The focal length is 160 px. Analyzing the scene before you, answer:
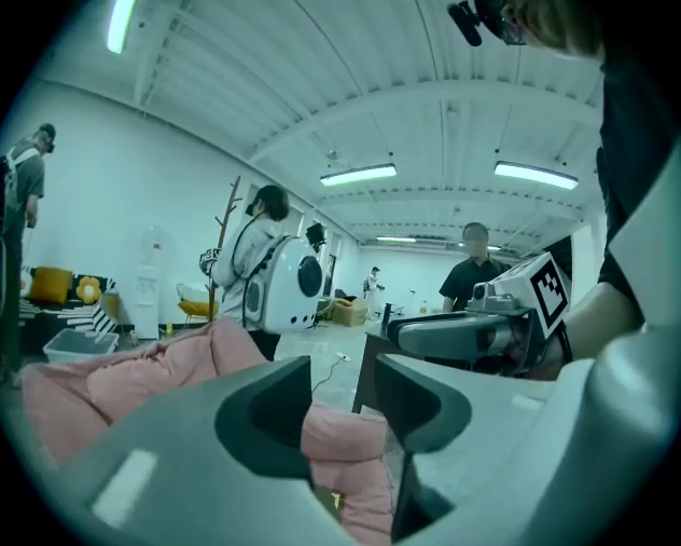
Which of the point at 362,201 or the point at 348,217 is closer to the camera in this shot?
the point at 362,201

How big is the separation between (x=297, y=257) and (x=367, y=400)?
1084mm

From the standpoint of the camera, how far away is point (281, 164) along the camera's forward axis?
8.180ft

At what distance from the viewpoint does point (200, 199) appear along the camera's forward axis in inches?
70.65

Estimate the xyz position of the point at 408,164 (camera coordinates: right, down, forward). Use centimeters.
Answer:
(100.8, -161.5, 206.2)

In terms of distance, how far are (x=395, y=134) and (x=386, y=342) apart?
2.240m

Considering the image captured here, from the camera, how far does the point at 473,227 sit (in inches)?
39.86

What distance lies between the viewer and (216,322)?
0.475 m

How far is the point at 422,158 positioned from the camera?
6.060 ft

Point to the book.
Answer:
[334, 501]

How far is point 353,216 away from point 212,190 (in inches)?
134.26

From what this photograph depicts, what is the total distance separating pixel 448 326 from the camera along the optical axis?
118 mm

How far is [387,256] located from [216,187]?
4.858 metres

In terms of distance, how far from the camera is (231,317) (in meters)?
0.527

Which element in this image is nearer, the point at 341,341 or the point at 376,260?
the point at 341,341

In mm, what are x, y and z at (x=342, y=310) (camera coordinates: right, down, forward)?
(41, 932, 3983)

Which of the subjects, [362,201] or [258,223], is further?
[362,201]

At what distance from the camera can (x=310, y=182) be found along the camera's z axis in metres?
3.045
